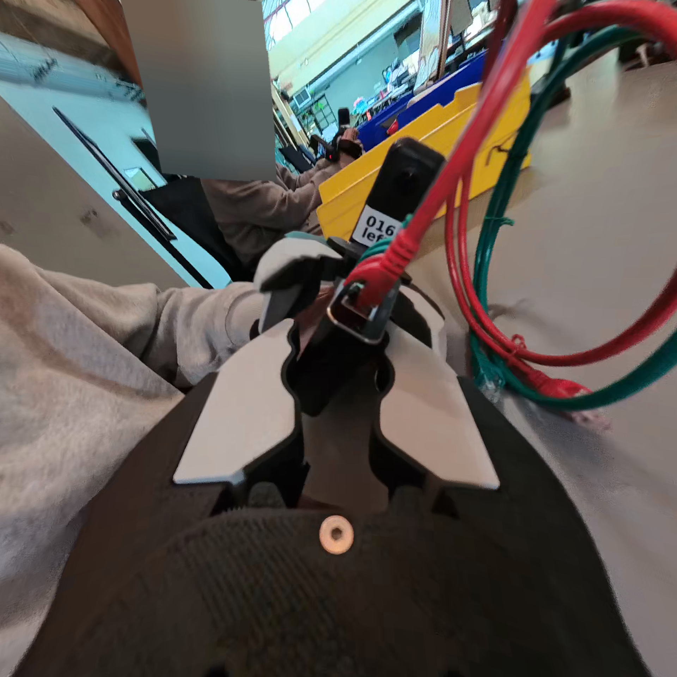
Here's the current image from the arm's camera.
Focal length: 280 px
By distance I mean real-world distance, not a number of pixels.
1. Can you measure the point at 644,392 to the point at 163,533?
201 millimeters.
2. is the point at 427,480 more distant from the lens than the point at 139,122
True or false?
False.
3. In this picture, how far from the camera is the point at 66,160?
3084 millimeters.
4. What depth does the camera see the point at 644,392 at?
138 millimeters.
